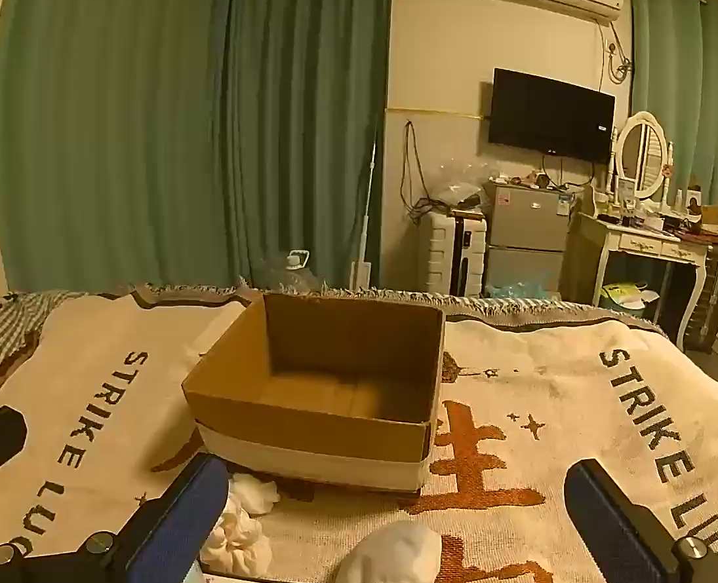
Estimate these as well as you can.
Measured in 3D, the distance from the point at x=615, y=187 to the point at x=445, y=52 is 119.6 cm.
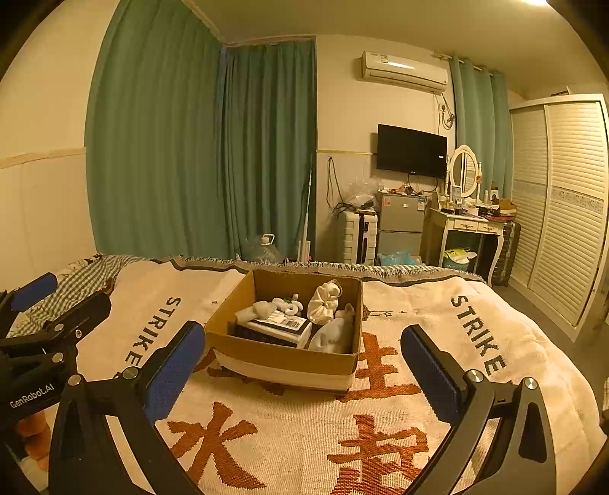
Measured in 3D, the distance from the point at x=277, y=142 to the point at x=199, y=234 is 110.6 cm.
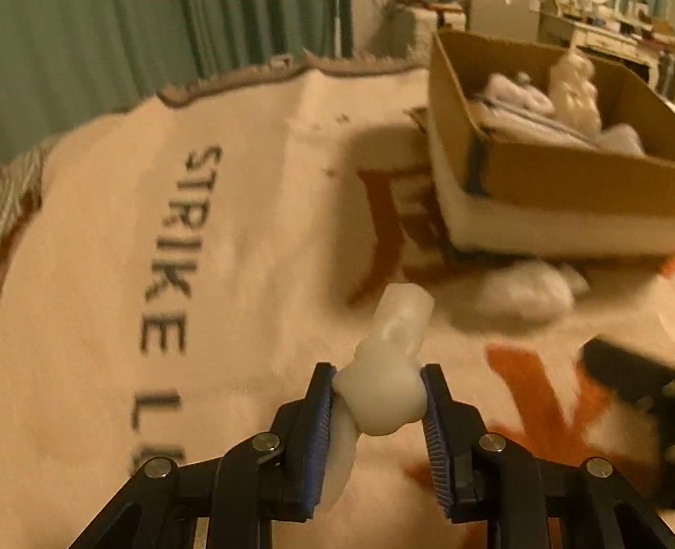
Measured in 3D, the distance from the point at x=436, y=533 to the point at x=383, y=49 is 214.4 cm.
